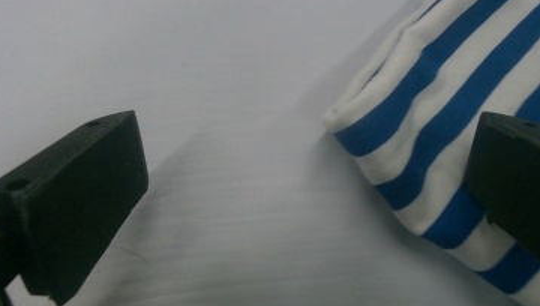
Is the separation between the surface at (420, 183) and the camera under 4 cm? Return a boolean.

False

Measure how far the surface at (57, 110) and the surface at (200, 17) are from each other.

6.3 cm.

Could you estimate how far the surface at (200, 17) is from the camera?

13.1 cm.

